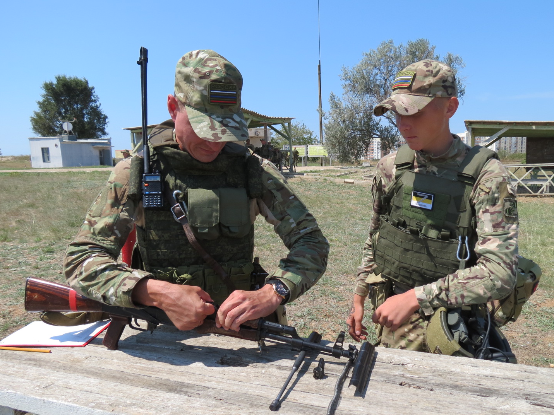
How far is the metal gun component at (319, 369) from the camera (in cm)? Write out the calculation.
Opposite edges: (320, 358), (319, 379)
True size ≈ 8.4 cm
Size in the image = √((320 - 319)² + (379 - 358)²) = 21 px
Focal length ≈ 420 px
Depth = focal length × true size / size in the image = 420 × 8.4 / 21 = 168.0 cm
